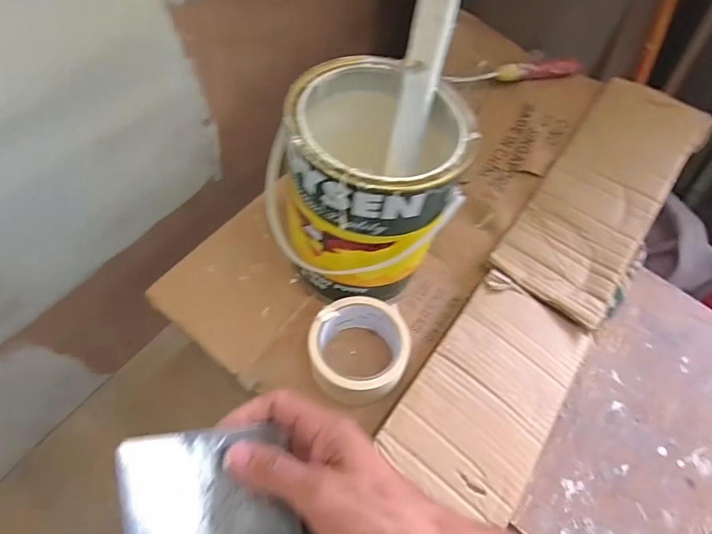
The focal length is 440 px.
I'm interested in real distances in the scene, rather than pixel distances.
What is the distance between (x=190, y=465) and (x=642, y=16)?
35.42 inches

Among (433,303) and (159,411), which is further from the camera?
(159,411)

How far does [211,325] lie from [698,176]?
95.8 cm

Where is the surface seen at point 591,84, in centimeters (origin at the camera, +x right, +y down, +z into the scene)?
(35.0, -27.1, 65.4)

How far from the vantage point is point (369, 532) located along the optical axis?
240mm

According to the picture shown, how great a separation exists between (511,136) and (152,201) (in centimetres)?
52.5

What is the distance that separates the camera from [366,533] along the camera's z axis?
0.240m

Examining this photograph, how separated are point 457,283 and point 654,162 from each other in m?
0.311

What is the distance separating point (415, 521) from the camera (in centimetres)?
24.7

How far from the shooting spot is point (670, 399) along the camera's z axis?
603 mm

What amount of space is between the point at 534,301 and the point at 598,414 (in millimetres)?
226

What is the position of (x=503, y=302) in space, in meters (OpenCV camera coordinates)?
(0.164, 0.039, 0.488)

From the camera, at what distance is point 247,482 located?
263 mm

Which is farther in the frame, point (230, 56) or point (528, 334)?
point (230, 56)

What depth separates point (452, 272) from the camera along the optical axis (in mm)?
527

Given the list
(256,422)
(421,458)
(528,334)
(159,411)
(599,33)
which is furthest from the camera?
(159,411)

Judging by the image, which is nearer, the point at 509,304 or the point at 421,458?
the point at 421,458

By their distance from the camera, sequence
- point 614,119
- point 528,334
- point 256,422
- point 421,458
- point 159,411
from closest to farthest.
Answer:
point 256,422
point 421,458
point 528,334
point 614,119
point 159,411

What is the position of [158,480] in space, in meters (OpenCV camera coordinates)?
(-0.110, 0.119, 0.246)

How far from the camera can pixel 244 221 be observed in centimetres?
52.3

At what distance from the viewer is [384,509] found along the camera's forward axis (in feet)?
0.806

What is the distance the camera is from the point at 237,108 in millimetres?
702

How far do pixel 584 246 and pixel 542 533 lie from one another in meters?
0.344
